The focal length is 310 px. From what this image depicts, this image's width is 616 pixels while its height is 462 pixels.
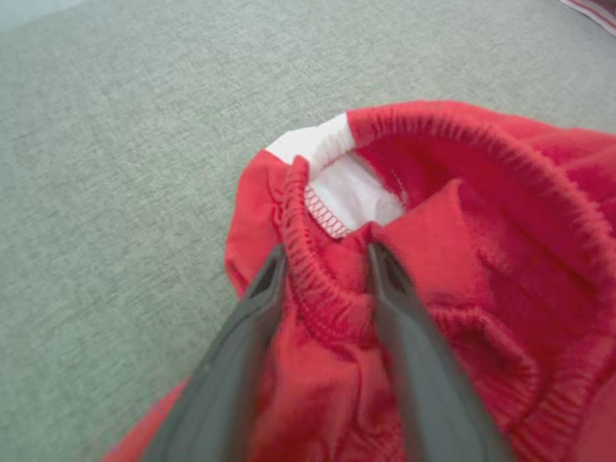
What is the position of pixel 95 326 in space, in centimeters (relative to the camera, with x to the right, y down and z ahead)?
(-6.0, 2.7, 8.8)

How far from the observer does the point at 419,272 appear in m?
0.09

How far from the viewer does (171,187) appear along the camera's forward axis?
0.11 meters

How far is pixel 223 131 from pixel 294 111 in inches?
1.17

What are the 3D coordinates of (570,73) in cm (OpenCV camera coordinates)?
(15.0, -9.1, 16.7)

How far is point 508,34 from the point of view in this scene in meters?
0.17

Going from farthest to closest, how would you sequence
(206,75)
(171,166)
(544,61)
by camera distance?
(544,61) → (206,75) → (171,166)

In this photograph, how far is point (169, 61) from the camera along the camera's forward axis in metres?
0.14

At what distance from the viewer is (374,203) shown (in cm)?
11.6

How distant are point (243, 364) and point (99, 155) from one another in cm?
9.4

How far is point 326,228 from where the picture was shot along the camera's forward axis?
0.11 metres

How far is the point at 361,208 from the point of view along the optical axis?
0.12 metres

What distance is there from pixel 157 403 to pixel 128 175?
0.246 feet

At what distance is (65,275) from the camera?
9.4cm

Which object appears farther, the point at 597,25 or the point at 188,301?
the point at 597,25

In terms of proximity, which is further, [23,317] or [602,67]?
[602,67]

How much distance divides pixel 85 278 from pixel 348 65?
0.14m

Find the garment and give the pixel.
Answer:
(491, 256)
